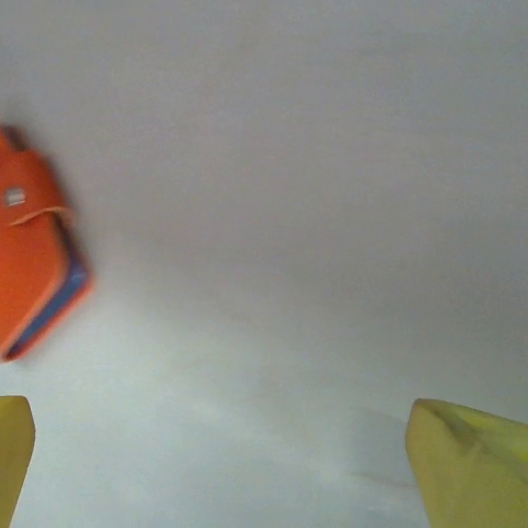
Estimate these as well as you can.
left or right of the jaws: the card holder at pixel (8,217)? The card holder is positioned to the gripper's left.
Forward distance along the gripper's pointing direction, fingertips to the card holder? Along the tool axis, the card holder sits beyond the tool tip by 4.4 in.
